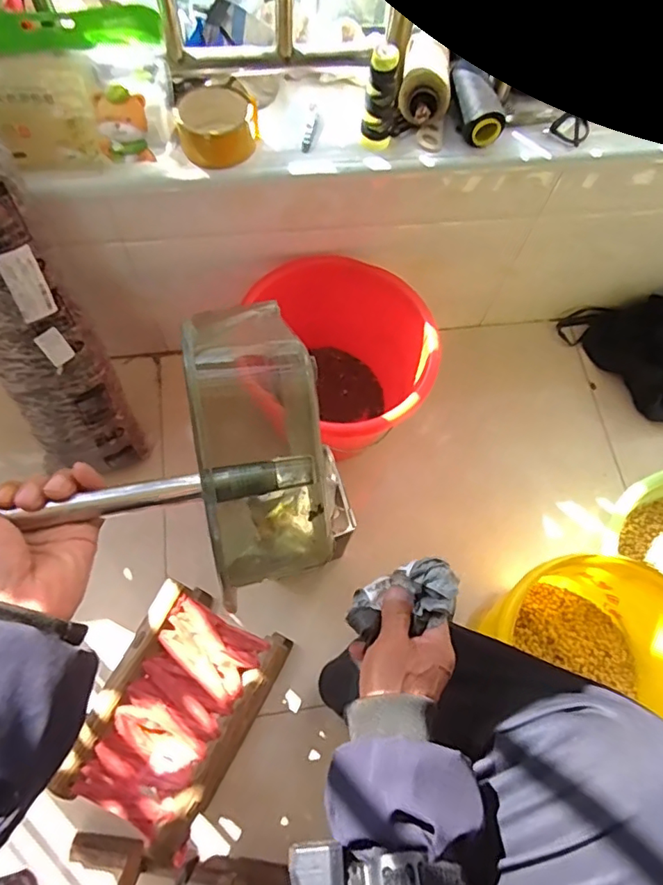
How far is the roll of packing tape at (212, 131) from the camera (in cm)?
66.0
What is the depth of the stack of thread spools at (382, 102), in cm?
63.1
